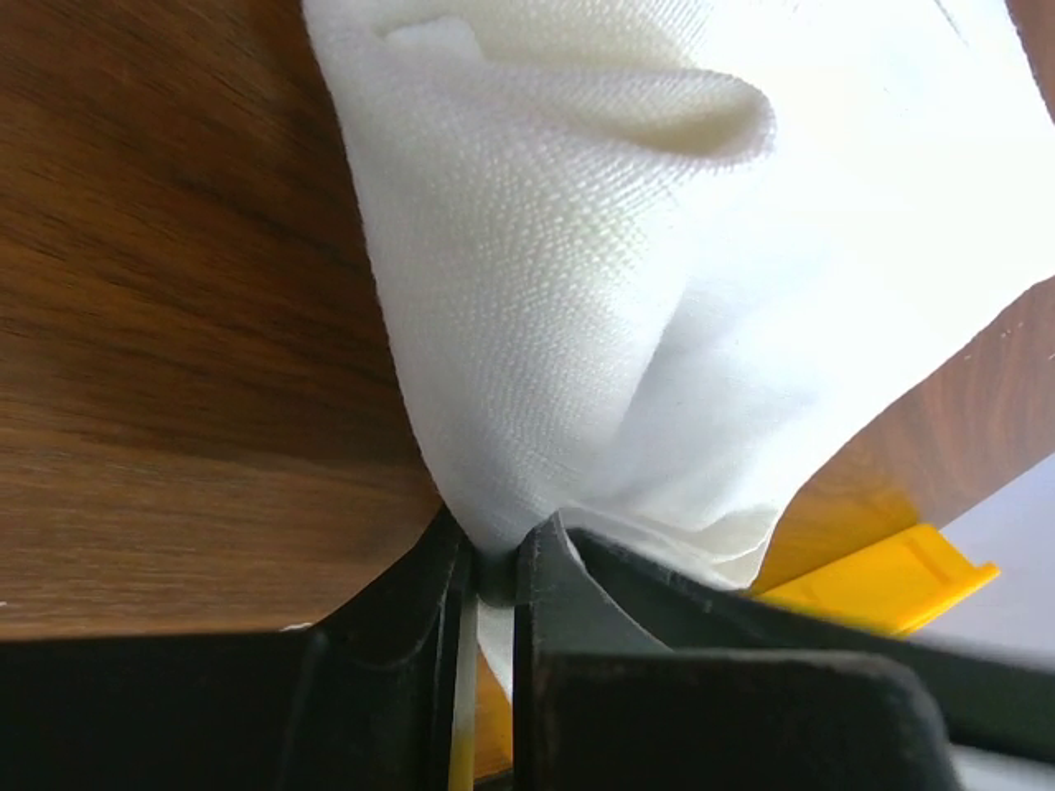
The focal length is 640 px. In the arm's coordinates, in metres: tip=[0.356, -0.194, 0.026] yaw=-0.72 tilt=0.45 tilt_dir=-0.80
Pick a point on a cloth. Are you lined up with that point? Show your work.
Cloth: at (581, 353)
Spot straight below the gripper: (475, 455)
Gap right in the image ≈ 0.009 m
Gap up in the image ≈ 0.057 m
Image right, in the arm's axes = (cos(yaw), sin(yaw)) = (cos(-0.72), sin(-0.72)) = (0.752, -0.659)
Image up, in the arm's axes = (-sin(yaw), cos(yaw)) = (0.659, 0.752)
Move = gap right * image right + gap up * image up = 0.009 * (0.752, -0.659) + 0.057 * (0.659, 0.752) = (0.044, 0.037) m
Goal = tip + move = (0.356, -0.194) + (0.044, 0.037) = (0.400, -0.157) m
Length of the move = sqrt(0.044^2 + 0.037^2) = 0.057 m
Lined up (within 0.02 m)? 0.057 >= 0.02, so no
